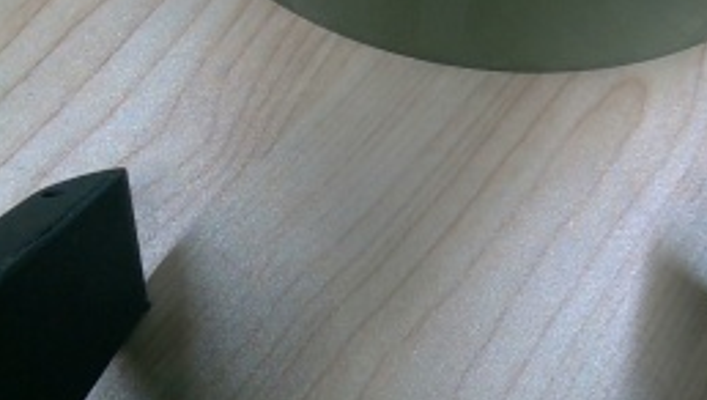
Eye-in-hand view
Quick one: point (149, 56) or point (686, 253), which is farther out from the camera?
point (149, 56)

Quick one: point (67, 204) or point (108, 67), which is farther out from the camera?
point (108, 67)

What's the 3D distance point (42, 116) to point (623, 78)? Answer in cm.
10.9 cm

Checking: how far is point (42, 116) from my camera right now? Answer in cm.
11.2 cm

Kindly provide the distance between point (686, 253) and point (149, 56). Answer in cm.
10.4 cm

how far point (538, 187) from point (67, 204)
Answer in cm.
7.3 cm

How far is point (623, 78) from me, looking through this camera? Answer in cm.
11.1 cm

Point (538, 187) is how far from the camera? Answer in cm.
10.2 cm

